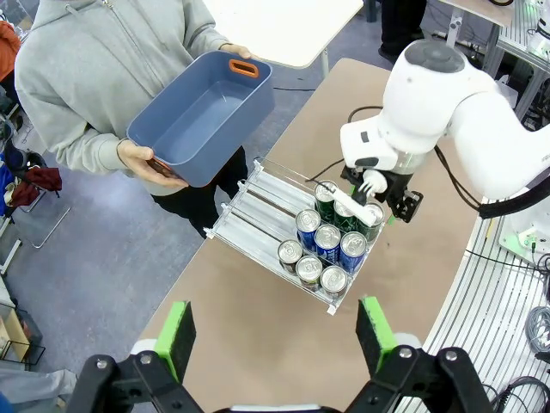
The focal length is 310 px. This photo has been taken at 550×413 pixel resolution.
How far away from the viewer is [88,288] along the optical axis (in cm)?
176.0

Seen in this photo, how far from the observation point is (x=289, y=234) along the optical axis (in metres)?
0.754

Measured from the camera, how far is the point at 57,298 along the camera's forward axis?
5.777 feet

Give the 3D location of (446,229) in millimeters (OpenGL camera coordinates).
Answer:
(424, -51, -691)

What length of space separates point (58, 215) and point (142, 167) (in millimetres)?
2162

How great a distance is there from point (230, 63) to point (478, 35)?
2867mm

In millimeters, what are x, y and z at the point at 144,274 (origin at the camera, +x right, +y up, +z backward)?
(-802, -402, -1743)

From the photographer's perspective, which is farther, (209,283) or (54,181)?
(54,181)

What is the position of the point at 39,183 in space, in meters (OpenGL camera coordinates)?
(-1.728, 0.183, -1.780)

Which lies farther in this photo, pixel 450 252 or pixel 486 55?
pixel 486 55

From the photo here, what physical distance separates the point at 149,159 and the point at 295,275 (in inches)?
15.84

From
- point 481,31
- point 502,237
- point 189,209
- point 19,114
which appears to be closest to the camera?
point 502,237

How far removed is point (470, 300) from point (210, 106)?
0.855m

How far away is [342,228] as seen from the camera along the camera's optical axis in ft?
2.158

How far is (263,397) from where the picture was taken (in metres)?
0.607

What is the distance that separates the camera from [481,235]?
2.602 feet

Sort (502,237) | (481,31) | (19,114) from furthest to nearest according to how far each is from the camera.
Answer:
(19,114) > (481,31) > (502,237)

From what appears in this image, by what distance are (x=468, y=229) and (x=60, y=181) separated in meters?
2.517

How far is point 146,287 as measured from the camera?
1705 millimetres

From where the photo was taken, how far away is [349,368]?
23.81 inches

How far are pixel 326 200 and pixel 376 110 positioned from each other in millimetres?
423

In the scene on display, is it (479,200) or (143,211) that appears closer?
(479,200)

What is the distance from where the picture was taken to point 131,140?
54.8 cm
